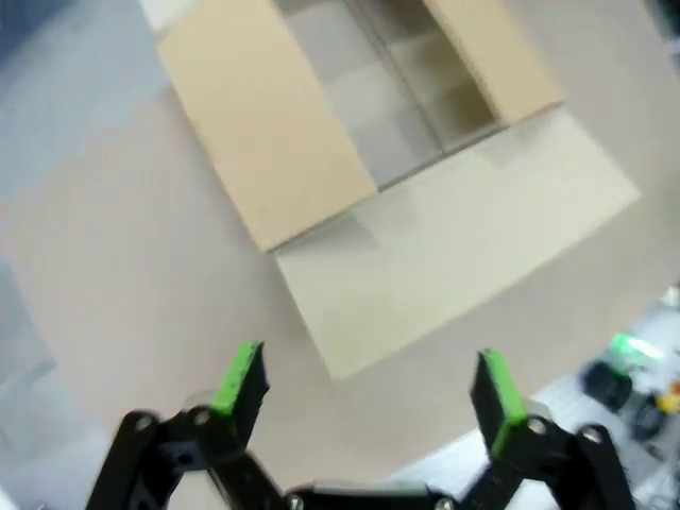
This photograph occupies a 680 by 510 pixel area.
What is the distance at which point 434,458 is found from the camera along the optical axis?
637mm

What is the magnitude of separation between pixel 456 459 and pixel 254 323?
47.9 cm

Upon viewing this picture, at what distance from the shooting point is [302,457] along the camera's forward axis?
0.477 metres

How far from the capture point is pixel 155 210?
16.85 inches

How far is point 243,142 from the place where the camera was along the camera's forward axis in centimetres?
30.8

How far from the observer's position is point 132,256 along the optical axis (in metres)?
0.433

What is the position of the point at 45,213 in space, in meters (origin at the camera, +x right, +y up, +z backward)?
(-0.405, 0.066, -0.417)

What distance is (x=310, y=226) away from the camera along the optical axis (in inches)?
12.23

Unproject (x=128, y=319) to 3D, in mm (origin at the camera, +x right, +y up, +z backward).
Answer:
(-273, -75, -442)

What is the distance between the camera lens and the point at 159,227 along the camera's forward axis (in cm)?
43.1

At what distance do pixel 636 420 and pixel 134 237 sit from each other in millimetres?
1059

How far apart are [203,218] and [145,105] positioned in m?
0.166

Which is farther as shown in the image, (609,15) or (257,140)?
(609,15)

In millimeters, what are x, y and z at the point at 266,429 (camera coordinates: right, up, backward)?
(-98, -223, -469)

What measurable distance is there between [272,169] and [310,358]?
0.248 meters

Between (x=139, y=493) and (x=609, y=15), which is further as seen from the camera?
(x=609, y=15)

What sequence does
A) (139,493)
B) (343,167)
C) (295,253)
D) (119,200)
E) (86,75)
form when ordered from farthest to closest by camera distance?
(86,75), (119,200), (295,253), (343,167), (139,493)

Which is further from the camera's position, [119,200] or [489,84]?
[119,200]

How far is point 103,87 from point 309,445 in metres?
0.650

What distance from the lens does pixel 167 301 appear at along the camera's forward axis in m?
0.442

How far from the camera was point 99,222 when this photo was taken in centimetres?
42.5

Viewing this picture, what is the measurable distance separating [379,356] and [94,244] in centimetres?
38.6

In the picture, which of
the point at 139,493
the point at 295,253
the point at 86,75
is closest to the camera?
the point at 139,493
